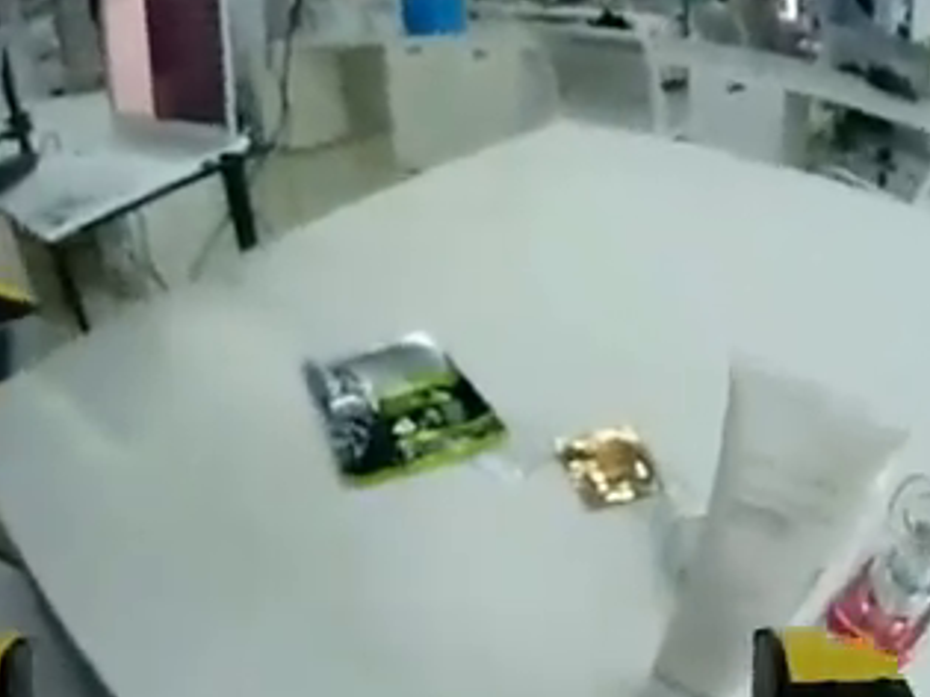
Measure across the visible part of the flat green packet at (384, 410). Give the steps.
Actual size ≈ 11.3 cm
Edges: (326, 426), (472, 388)
Apparent size = √((472 − 326)² + (426 − 388)²) = 151 px
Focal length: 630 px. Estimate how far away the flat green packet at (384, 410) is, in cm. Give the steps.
Depth = focal length × actual size ÷ apparent size = 630 × 11.3 ÷ 151 = 47.1 cm
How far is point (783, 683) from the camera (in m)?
0.07
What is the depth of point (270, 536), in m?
0.38
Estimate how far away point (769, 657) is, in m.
0.08
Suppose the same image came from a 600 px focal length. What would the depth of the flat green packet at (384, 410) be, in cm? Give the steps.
Depth = focal length × actual size ÷ apparent size = 600 × 11.3 ÷ 151 = 44.9 cm
